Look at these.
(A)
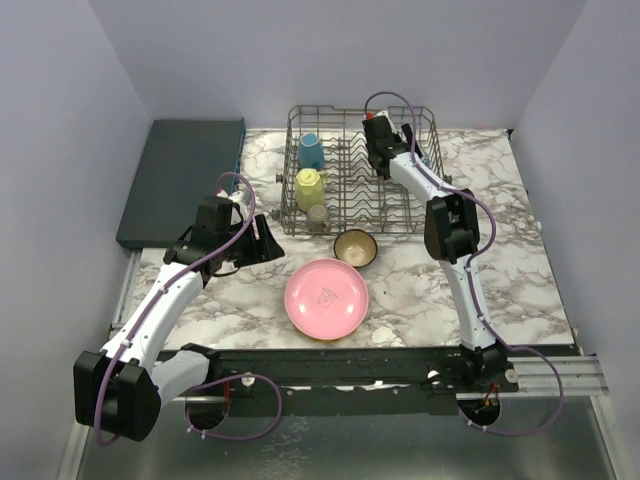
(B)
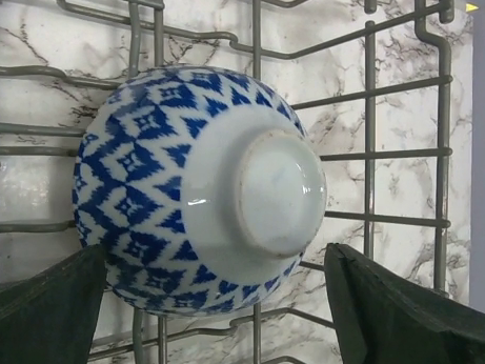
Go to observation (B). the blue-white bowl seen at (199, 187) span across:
8.8 cm
